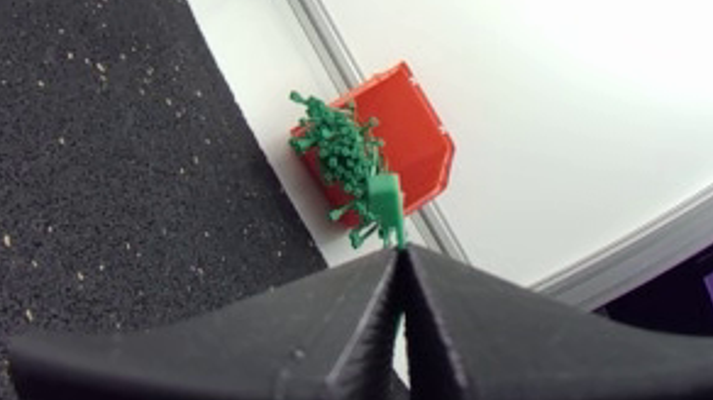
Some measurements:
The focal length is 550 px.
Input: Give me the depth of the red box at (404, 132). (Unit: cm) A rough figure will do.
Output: Around 76 centimeters.
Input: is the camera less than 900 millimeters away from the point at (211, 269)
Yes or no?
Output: Yes.
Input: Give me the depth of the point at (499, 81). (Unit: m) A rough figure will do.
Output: Around 0.82 meters.
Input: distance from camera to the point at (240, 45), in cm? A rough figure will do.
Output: Around 61 centimeters.
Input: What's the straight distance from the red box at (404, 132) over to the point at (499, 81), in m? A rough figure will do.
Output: Around 0.19 meters.
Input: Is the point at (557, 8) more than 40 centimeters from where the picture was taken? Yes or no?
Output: Yes.
